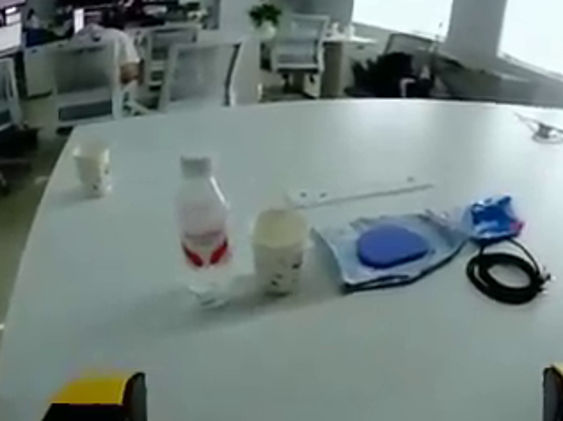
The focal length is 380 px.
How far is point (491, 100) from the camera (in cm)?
239.0
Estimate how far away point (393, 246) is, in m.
0.520
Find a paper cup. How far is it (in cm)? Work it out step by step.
Location: (279, 230)
Edges: (280, 210), (280, 293)
Apparent size = 293 - 210 = 83 px
Physical size ~ 9.7 cm
Distance from the camera = focal length * physical size / apparent size = 380 * 9.7 / 83 = 44.4 cm
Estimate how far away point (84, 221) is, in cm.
50.7
